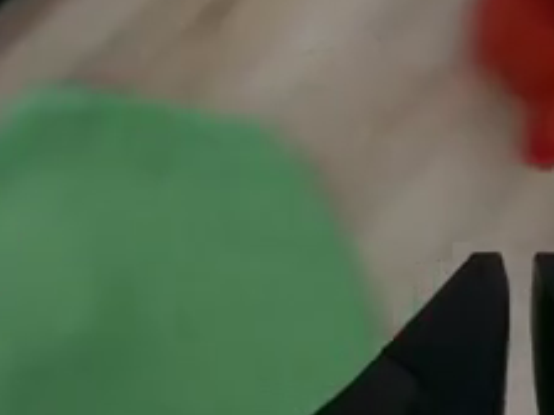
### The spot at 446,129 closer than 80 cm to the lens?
yes

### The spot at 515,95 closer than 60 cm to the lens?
yes

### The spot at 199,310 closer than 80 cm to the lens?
yes

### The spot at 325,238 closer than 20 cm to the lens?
no

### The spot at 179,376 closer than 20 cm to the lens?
no

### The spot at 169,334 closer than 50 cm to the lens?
yes

